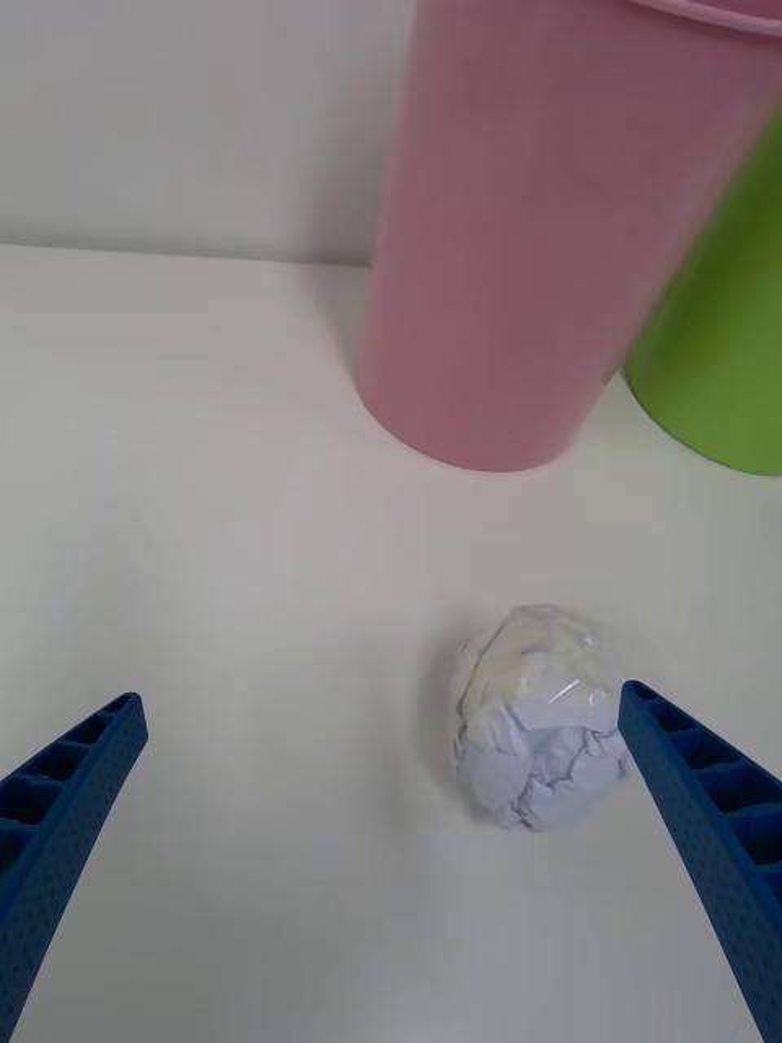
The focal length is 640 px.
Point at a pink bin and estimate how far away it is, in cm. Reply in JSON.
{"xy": [553, 228], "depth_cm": 25.8}
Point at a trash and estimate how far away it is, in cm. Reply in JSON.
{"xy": [536, 719], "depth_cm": 21.3}
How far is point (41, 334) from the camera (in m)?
0.387
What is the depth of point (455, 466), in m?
0.372
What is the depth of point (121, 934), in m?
0.208
